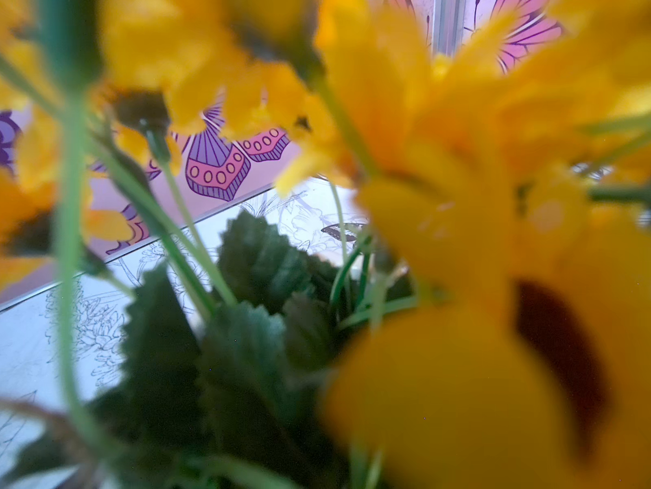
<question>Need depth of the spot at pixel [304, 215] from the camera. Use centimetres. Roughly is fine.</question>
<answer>~25 centimetres.</answer>
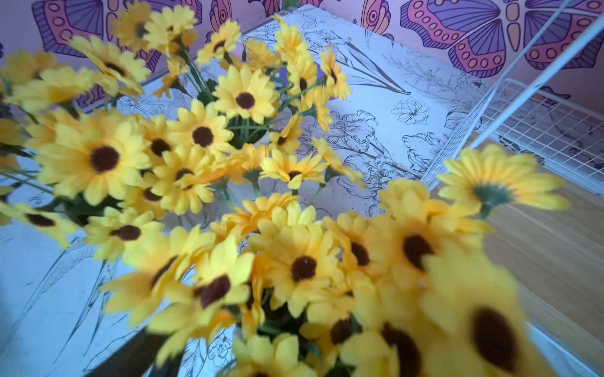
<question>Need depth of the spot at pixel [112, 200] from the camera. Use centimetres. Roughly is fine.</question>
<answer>~12 centimetres.</answer>
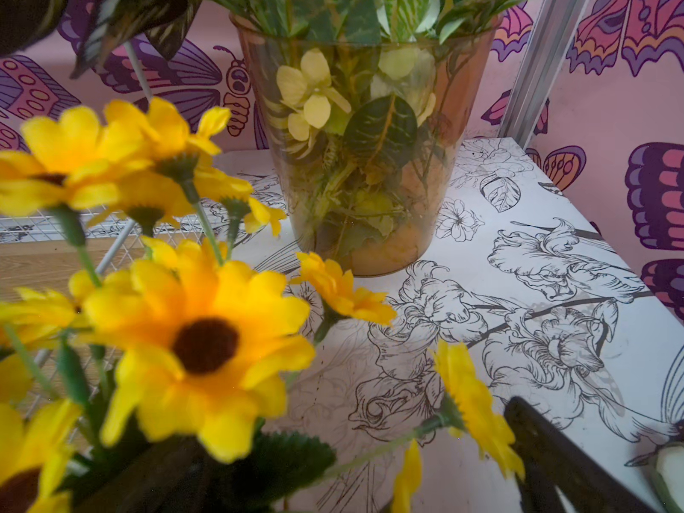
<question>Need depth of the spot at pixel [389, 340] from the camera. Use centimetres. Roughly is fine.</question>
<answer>~21 centimetres.</answer>
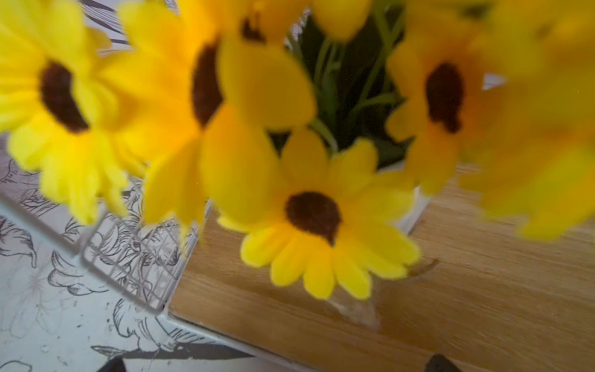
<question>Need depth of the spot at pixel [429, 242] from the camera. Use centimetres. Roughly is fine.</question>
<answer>~18 centimetres.</answer>
